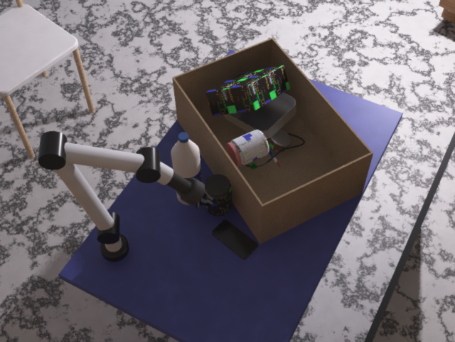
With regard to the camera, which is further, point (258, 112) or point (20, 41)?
point (20, 41)

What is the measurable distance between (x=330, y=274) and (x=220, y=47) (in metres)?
1.446

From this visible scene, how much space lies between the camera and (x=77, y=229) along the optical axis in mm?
2841

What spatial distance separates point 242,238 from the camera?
2.070m

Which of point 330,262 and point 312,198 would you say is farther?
point 330,262

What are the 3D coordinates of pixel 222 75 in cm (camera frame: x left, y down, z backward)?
(1.9, -34.3, -231.3)

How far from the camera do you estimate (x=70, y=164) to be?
166.7 centimetres

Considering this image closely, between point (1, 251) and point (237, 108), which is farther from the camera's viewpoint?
point (1, 251)

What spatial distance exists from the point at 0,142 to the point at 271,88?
158.6 centimetres

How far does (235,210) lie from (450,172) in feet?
4.338

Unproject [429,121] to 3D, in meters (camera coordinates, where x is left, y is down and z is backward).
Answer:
(-0.995, -0.243, -3.176)

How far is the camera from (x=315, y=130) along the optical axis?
2295 millimetres

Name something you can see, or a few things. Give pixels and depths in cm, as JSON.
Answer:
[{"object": "can", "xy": [279, 140], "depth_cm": 224.2}, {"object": "box", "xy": [247, 91], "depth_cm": 208.9}]

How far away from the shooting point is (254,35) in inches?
140.12

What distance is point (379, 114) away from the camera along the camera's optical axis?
238.0 centimetres

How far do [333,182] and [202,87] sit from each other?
614 mm

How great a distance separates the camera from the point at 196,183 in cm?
182.3

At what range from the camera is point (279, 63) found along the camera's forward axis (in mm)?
2334
